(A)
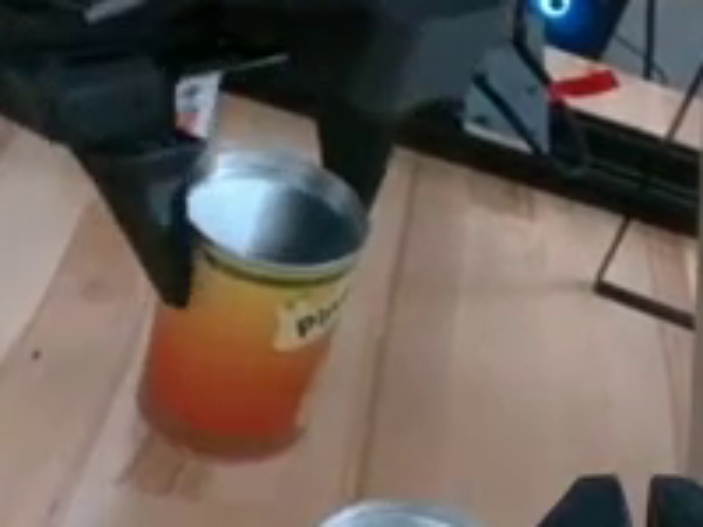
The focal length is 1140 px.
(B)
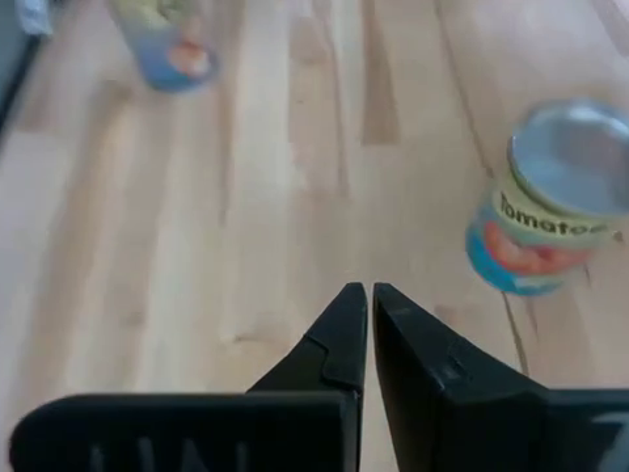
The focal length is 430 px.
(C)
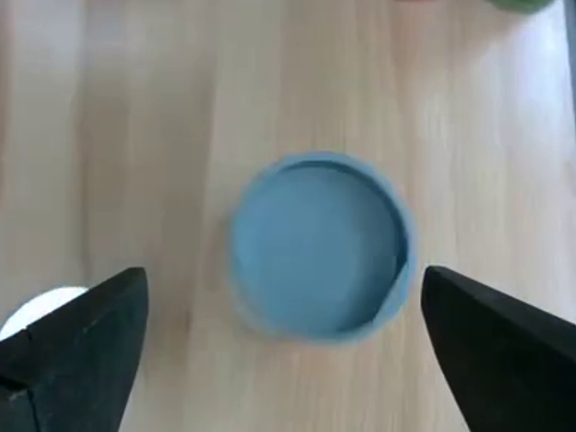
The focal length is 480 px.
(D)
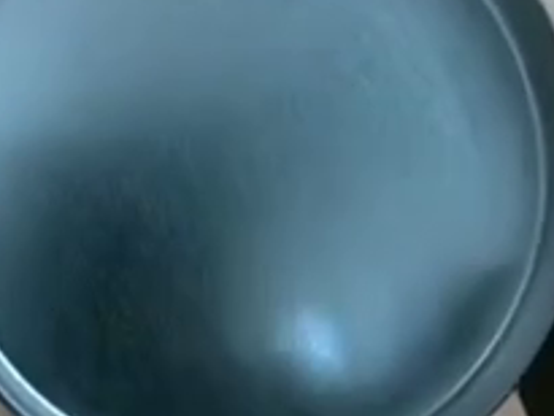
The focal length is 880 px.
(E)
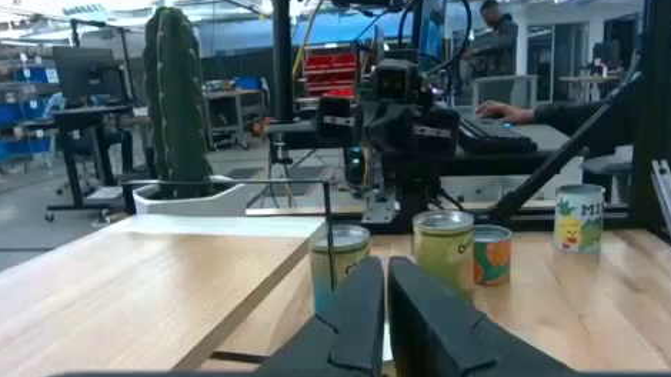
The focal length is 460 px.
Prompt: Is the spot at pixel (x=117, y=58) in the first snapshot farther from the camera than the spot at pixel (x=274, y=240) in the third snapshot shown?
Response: yes

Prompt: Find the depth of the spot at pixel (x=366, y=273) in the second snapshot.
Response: about 0.271 m

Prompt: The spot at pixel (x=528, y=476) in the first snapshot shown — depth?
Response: about 0.475 m

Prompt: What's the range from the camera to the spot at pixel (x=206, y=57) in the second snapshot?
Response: about 0.361 m

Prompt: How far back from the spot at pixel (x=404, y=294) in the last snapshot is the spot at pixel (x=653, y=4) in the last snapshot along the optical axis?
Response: about 0.544 m

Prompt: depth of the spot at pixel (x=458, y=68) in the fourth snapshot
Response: about 0.092 m

